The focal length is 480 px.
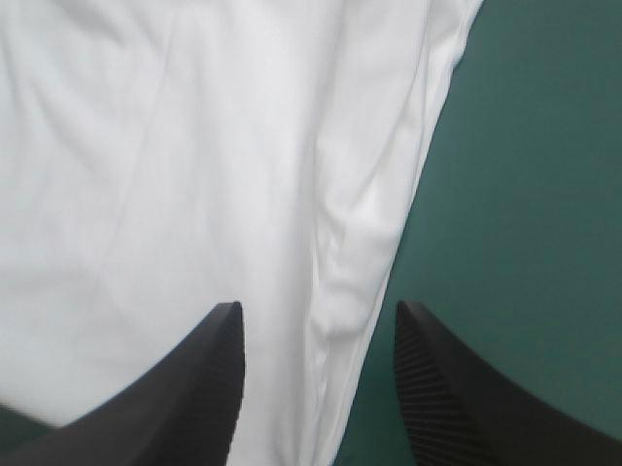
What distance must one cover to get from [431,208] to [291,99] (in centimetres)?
10.5

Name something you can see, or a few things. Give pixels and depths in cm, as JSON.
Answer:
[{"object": "T-shirt", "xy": [194, 165], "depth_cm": 28.9}]

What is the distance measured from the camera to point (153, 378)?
84mm

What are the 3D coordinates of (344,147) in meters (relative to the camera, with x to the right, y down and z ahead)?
(0.019, -0.035, 0.265)

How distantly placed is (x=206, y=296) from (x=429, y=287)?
122mm

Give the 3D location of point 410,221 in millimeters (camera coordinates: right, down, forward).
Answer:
(54, 6, 259)

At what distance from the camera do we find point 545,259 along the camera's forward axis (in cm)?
24.4

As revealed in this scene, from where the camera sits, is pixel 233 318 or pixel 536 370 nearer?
pixel 233 318

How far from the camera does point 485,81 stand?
268 mm

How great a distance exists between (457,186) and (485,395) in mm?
194

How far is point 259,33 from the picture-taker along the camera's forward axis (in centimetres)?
30.0

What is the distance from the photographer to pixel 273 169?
0.28 meters

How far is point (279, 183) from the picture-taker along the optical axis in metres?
0.28

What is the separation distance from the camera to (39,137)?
1.031 ft

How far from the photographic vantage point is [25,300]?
0.29 metres

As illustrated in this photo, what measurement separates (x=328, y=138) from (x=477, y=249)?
100 mm

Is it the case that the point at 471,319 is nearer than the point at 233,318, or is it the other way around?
the point at 233,318

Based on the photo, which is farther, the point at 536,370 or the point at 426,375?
the point at 536,370
